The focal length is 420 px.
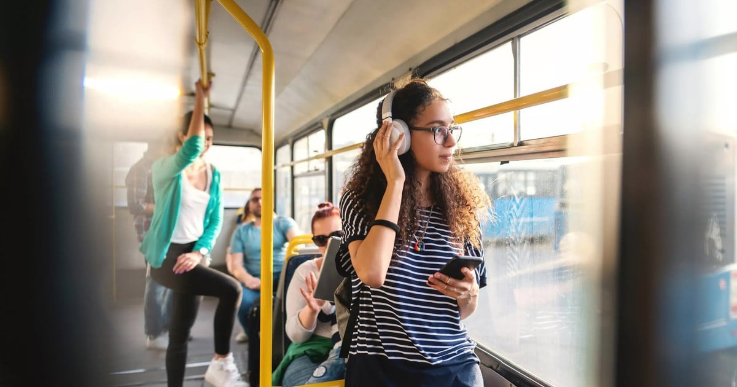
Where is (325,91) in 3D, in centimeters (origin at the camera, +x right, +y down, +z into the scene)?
(-40, -93, 382)

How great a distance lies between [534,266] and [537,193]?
0.93 feet

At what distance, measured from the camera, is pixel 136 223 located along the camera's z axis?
6.97 ft

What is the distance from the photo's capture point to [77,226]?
2.37 m

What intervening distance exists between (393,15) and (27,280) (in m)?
2.33

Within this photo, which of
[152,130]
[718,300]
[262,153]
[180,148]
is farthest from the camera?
[152,130]

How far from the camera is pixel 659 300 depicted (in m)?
0.45

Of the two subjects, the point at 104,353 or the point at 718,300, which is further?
the point at 104,353

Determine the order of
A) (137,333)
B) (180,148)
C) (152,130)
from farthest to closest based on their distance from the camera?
(137,333)
(152,130)
(180,148)

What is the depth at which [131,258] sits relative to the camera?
2.21 m

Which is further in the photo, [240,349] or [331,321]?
[240,349]

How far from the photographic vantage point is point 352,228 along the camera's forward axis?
3.43ft

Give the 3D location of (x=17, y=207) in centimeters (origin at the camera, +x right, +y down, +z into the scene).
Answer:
(-167, 7, 199)

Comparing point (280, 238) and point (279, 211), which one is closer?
point (280, 238)

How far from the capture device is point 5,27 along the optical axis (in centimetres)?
183

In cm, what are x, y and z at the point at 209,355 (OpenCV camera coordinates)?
(-147, 149, 385)

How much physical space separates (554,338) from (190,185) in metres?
1.74

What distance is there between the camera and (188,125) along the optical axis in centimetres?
184

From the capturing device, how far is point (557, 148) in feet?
4.49

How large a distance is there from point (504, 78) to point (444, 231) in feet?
3.03

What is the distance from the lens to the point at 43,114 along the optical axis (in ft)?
6.29

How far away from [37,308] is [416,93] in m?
2.36

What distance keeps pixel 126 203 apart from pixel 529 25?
80.6 inches
